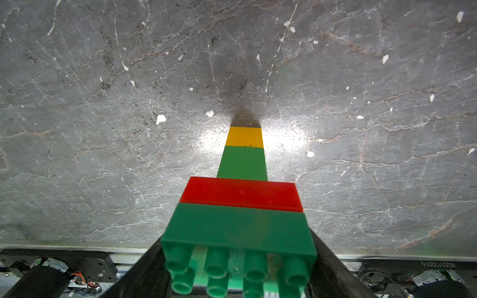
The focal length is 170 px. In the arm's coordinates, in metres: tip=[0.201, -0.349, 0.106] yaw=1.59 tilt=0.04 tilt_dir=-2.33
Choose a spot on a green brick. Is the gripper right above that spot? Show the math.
Green brick: pixel (242, 163)
Where the gripper would land: (238, 237)
Offset right in the image ≈ 0.002 m
Offset up in the image ≈ 0.024 m
Image right, in the arm's axes = (cos(yaw), sin(yaw)) = (cos(1.59), sin(1.59)) = (-0.019, 1.000)
Image up, in the arm's axes = (-sin(yaw), cos(yaw)) = (-1.000, -0.019)
Move = offset right × image right + offset up × image up = 0.002 × (-0.019, 1.000) + 0.024 × (-1.000, -0.019) = (-0.024, 0.002) m
New position = tip + move = (0.201, -0.349) + (-0.024, 0.002) = (0.177, -0.347) m
Distance to move = √((-0.024)² + 0.002²) = 0.024 m
Lined up (within 0.02 m)? 0.024 ≥ 0.02, so no
